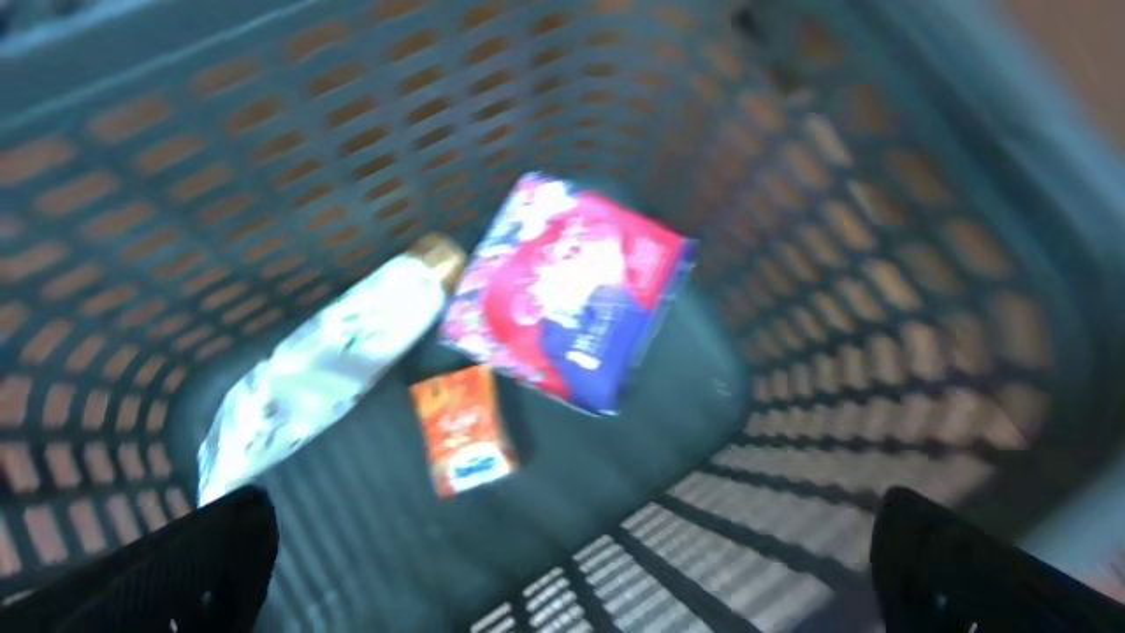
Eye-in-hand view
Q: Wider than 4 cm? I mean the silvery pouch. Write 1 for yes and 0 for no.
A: 1
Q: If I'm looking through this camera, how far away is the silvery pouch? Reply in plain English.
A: In this image, the depth of the silvery pouch is roughly 34.4 cm.
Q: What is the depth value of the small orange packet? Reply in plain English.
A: The small orange packet is at a depth of 35.9 cm.
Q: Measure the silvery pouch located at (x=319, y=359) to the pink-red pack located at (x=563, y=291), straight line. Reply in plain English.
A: Going straight from the silvery pouch to the pink-red pack covers 15.4 cm.
